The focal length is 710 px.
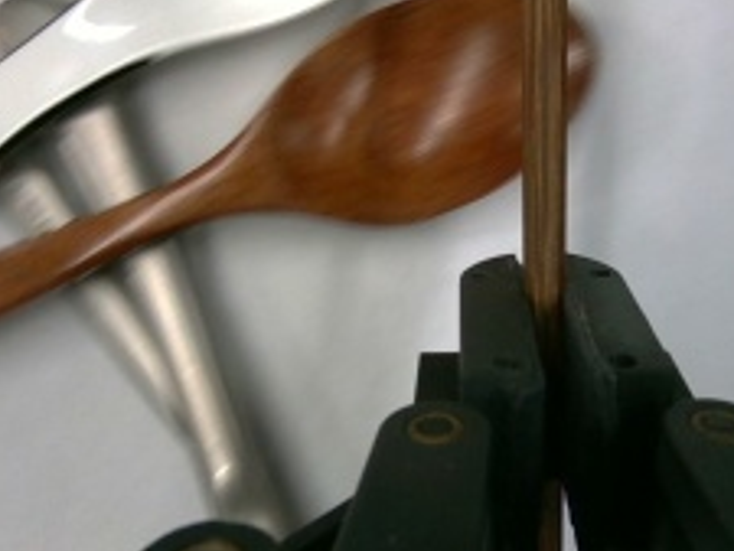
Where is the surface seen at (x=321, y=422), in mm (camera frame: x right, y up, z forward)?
(-9, -31, 153)

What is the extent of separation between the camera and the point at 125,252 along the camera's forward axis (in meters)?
0.144

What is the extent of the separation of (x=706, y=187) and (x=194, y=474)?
0.124 meters

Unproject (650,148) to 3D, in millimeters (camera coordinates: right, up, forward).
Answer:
(59, 27, 141)

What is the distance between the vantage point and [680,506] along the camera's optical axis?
0.207 feet

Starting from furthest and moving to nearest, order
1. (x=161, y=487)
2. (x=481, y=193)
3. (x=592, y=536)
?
(x=161, y=487) → (x=481, y=193) → (x=592, y=536)

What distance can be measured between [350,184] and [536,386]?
2.73 inches

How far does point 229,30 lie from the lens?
14.2 cm

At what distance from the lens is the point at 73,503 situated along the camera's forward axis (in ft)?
0.532

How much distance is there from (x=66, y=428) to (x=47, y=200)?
0.048m

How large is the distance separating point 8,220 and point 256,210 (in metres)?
0.058

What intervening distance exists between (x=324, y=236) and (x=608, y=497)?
90mm

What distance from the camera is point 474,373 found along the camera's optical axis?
0.259 feet

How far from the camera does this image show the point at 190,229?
0.510 feet

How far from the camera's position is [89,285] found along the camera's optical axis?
0.512 ft

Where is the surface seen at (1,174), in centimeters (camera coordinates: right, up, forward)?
(-7.4, 2.1, 15.8)

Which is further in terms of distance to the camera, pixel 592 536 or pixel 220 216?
pixel 220 216

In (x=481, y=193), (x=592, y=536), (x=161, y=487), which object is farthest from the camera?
(x=161, y=487)

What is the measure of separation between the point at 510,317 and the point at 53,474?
0.384 feet

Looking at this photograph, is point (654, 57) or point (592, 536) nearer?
point (592, 536)

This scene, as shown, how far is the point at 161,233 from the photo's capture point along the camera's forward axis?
0.141 metres

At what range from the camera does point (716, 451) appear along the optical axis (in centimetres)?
6.3

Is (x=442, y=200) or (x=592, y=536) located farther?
(x=442, y=200)
